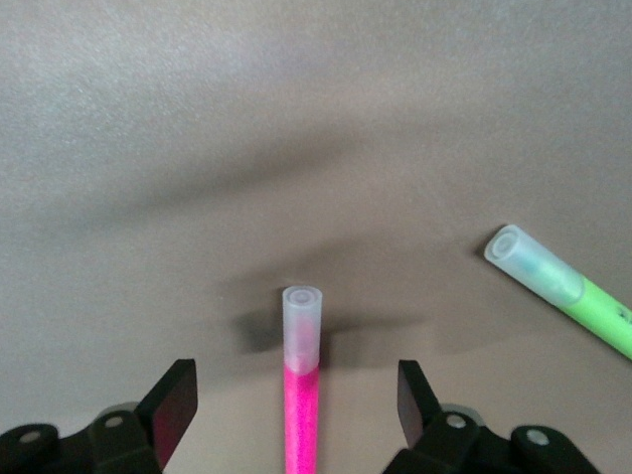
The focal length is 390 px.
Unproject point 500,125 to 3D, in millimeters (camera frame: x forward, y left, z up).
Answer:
(127, -61, 37)

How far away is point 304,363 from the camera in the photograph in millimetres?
164

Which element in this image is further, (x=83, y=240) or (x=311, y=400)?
(x=311, y=400)

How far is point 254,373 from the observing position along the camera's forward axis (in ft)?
0.600

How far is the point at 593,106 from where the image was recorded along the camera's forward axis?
12.2 centimetres

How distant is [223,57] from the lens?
122 mm

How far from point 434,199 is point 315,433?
0.127 metres

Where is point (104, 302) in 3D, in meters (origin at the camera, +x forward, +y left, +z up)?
(0.168, 0.092, -0.028)

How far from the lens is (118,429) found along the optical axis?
0.345 feet

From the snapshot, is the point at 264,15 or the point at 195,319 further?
the point at 195,319

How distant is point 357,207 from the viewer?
143 mm

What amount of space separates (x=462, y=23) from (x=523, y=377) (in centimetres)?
15.1

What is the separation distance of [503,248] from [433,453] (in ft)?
0.263

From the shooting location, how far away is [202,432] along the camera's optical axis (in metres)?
0.203

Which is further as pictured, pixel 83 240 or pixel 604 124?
pixel 83 240

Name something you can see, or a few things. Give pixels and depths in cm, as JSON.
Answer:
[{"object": "pink marker", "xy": [302, 419], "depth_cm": 17.9}]

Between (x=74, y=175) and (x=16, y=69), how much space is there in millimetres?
36

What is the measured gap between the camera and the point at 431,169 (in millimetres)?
135
